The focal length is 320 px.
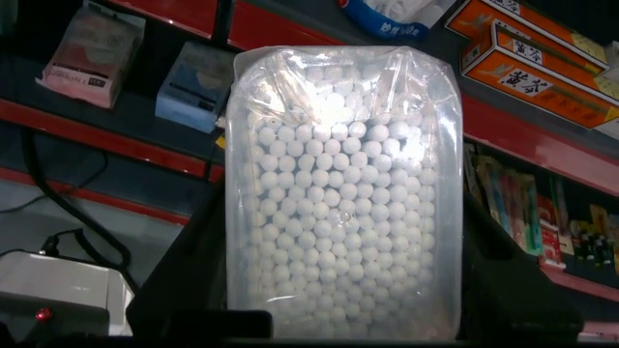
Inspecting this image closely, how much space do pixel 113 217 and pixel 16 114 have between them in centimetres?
48.4

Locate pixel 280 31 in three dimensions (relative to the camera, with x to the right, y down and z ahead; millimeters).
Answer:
(-25, -134, 294)

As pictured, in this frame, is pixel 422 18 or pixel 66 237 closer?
pixel 422 18

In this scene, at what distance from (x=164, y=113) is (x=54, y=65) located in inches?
8.29

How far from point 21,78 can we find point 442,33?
73.6 centimetres

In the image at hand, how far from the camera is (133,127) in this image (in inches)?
25.16

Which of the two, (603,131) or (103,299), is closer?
(603,131)

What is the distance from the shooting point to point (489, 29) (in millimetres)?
310

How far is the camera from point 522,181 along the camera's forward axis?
0.889 meters

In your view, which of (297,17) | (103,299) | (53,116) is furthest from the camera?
(103,299)

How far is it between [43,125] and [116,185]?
0.392 m

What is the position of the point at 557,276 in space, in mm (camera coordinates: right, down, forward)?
(677, 274, 853)

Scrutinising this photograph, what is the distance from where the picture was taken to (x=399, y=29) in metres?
0.305

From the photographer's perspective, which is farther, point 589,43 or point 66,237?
point 66,237

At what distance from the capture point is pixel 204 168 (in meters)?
0.675

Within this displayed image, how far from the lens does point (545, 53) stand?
31.9cm

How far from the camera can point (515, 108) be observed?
1.140ft

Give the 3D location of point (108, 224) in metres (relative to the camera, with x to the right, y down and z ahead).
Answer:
(-0.627, 0.156, 1.003)

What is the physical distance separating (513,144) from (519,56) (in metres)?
0.107

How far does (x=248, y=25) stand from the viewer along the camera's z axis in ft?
0.958

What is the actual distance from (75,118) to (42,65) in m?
0.126

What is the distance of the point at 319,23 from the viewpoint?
11.60 inches

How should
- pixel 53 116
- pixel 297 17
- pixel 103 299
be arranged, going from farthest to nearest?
pixel 103 299
pixel 53 116
pixel 297 17
